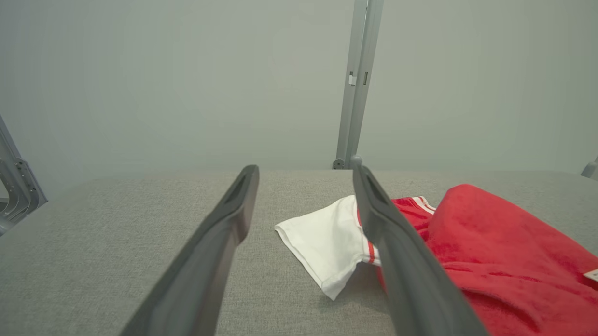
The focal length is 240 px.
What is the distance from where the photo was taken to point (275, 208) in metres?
0.32

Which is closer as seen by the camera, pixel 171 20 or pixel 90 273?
pixel 90 273

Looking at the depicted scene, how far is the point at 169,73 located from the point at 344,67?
455 millimetres

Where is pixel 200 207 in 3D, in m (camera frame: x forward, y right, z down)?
(0.321, -0.134, 0.053)

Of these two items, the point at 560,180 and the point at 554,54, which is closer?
the point at 560,180

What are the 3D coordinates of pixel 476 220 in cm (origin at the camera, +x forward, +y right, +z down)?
(22.3, 17.1, 5.1)

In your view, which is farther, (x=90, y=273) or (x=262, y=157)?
(x=262, y=157)

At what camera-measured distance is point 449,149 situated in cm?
76.9

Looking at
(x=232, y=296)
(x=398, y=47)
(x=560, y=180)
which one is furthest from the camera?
(x=398, y=47)

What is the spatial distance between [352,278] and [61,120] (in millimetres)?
856

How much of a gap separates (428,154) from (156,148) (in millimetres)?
858

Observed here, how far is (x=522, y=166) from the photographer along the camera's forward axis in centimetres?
82.1

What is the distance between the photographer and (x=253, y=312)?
20.3cm

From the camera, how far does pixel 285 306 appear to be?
208mm

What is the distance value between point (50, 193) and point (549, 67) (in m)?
1.61

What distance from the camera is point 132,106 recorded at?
624mm

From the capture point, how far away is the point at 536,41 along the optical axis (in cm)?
60.7

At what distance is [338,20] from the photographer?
1.815ft

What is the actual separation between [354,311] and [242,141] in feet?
1.88

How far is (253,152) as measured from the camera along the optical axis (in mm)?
717

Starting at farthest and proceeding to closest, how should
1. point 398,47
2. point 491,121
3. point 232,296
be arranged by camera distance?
point 491,121 → point 398,47 → point 232,296

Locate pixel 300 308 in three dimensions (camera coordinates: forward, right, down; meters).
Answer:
(0.207, 0.001, 0.123)

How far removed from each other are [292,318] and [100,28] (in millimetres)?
732
